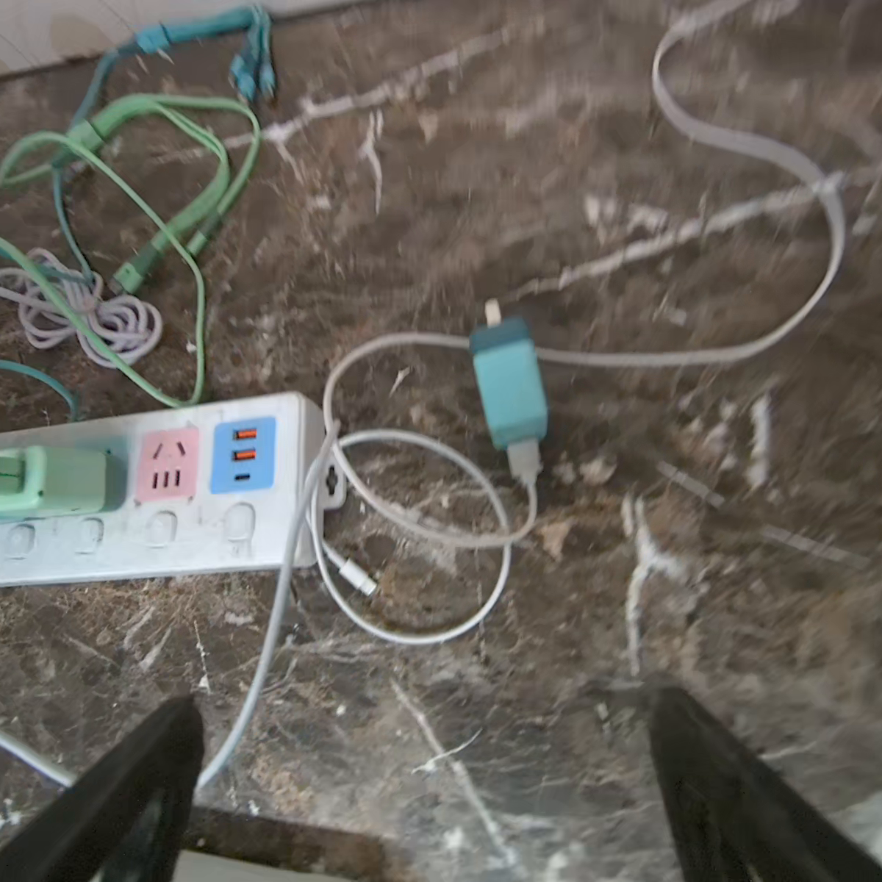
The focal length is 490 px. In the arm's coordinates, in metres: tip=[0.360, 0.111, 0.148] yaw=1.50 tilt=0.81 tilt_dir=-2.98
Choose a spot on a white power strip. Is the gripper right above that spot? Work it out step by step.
White power strip: at (200, 509)
Going straight down, the gripper lands at: (495, 653)
Gap right in the image ≈ -0.136 m
Gap up in the image ≈ 0.061 m
Image right, in the arm's axes = (cos(yaw), sin(yaw)) = (cos(1.50), sin(1.50)) = (0.071, 0.997)
Image up, in the arm's axes = (-sin(yaw), cos(yaw)) = (-0.997, 0.071)
Move = gap right * image right + gap up * image up = -0.136 * (0.071, 0.997) + 0.061 * (-0.997, 0.071) = (-0.070, -0.131) m
New position = tip + move = (0.360, 0.111) + (-0.070, -0.131) = (0.290, -0.020) m
Distance to move = sqrt((-0.070)^2 + (-0.131)^2) = 0.149 m
Lined up (within 0.02 m)? 0.149 >= 0.02, so no
